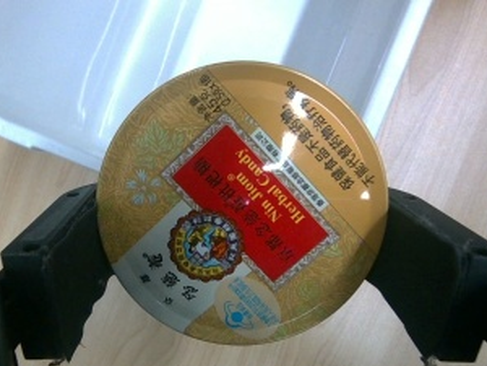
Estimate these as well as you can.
- width of the round gold-lidded tin in scene: 6.8 cm
- the round gold-lidded tin z-depth: 8.0 cm
